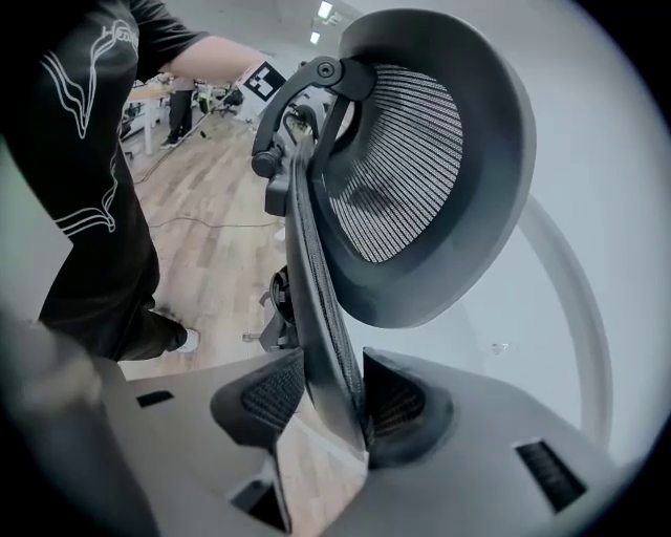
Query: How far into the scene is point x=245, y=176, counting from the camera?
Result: About 1526 millimetres
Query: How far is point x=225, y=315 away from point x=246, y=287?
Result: About 228 millimetres
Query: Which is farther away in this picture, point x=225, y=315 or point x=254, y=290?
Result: Point x=254, y=290
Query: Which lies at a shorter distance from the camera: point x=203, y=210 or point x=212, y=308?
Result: Point x=212, y=308
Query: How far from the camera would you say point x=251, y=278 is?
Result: About 1034 millimetres
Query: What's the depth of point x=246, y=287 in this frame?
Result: About 989 millimetres
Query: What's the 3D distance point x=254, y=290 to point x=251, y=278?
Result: About 89 millimetres
